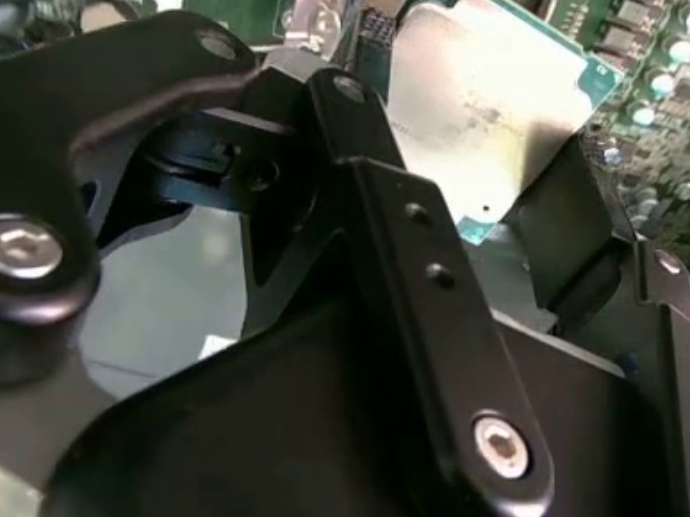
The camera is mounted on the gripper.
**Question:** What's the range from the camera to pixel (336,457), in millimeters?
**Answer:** about 68 millimeters

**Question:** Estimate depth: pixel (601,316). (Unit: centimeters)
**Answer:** about 12.0 centimeters

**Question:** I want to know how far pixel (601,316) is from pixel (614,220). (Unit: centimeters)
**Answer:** about 2.3 centimeters

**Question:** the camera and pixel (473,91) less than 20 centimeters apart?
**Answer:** yes

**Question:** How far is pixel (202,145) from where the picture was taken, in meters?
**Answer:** about 0.108 meters

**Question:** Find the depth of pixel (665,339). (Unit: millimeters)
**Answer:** about 98 millimeters

